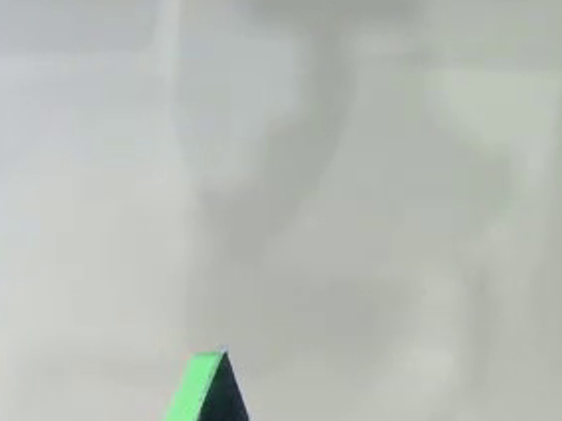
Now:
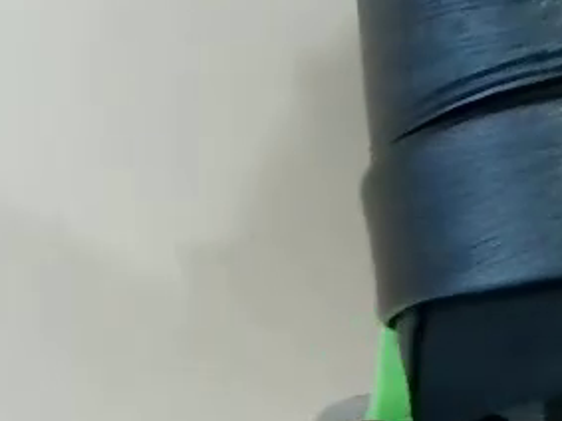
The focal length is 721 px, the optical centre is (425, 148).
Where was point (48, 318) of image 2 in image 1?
[432, 395]
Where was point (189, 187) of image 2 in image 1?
[531, 324]
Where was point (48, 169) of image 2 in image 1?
[461, 314]
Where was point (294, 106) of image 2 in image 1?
out of view
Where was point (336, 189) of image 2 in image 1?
out of view
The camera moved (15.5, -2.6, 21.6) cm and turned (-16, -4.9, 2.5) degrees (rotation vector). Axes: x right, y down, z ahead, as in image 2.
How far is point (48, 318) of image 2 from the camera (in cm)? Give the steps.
In image 1: (432, 395)
Lens distortion: too large to triangulate
Depth ≈ 19.3 cm
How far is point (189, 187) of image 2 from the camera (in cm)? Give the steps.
In image 1: (531, 324)
Lens distortion: too large to triangulate
Depth ≈ 17.9 cm
